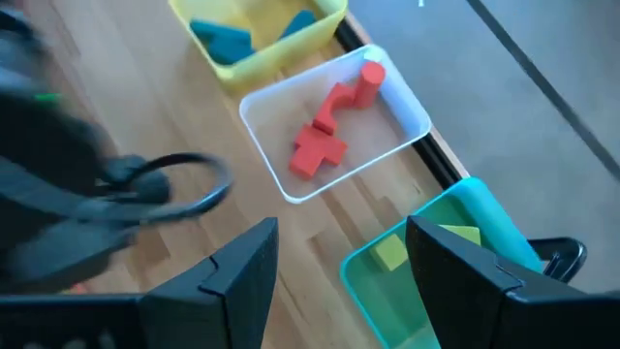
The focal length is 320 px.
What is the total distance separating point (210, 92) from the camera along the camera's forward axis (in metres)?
0.401

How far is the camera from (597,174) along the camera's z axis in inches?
57.43

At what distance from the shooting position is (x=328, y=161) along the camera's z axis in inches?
14.85

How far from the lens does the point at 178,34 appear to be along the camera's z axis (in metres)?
0.416

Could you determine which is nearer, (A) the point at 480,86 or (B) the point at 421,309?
(B) the point at 421,309

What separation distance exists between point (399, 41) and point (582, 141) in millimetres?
1012

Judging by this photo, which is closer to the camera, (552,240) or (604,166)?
(552,240)

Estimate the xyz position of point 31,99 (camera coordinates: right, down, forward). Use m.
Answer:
(-0.102, -0.027, 0.111)

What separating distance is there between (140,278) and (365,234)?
256mm

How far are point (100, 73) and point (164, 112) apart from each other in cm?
9.6

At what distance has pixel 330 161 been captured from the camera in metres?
0.376

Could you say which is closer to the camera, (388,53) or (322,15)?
(322,15)

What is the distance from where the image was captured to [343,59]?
1.230 ft

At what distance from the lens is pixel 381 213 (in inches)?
15.33

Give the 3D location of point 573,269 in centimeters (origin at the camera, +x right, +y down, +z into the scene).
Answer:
(29.1, 10.6, 35.1)

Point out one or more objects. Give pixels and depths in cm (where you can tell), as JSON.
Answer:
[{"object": "yellow bin", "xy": [259, 39], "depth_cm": 43.0}, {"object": "clear bin", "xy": [407, 97]}]

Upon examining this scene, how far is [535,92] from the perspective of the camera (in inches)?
61.30

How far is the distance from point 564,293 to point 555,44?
7.078ft
